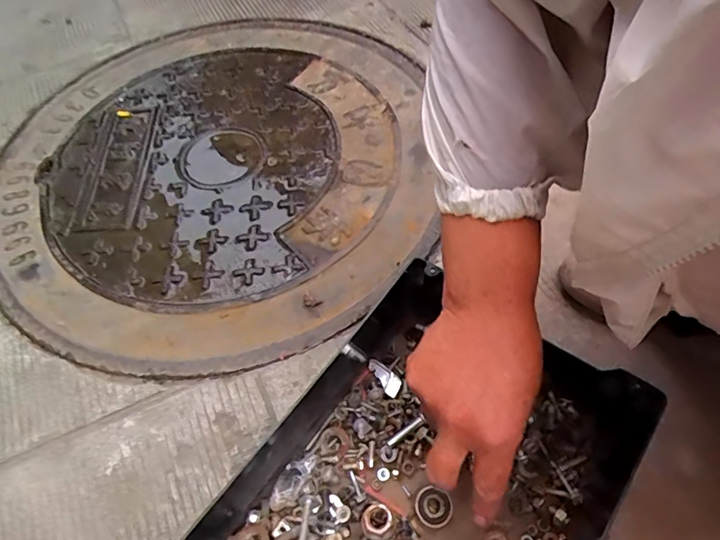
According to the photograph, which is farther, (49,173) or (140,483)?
(49,173)

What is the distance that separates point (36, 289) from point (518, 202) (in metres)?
0.510

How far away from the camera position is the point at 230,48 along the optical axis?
0.733m

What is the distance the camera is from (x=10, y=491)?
1.373 ft

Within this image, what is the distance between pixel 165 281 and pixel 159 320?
0.046 metres

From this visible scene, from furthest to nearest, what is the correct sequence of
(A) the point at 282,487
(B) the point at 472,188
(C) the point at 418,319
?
(C) the point at 418,319 > (A) the point at 282,487 > (B) the point at 472,188

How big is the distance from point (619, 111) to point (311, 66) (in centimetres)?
59.1

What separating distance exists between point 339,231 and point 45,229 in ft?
1.139

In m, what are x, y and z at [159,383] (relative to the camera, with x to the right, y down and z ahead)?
(-0.189, 0.107, 0.462)

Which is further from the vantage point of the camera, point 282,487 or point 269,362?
point 269,362

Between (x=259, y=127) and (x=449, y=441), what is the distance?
48.9 centimetres

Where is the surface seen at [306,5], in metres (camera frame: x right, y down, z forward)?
(-0.086, -0.425, 0.788)

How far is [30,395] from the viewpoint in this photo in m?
0.460

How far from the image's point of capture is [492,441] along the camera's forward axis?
0.292m

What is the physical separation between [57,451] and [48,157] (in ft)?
1.284

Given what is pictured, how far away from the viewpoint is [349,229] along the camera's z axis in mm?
551

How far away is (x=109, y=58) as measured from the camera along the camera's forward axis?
75.2 cm

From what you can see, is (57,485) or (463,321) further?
(57,485)

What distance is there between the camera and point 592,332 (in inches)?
18.17

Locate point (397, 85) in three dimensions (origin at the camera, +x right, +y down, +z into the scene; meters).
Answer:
(0.051, -0.255, 0.680)

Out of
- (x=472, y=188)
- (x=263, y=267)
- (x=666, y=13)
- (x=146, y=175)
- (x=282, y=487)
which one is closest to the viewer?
(x=666, y=13)

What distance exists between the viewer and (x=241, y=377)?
1.506 ft

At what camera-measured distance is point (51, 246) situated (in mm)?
557
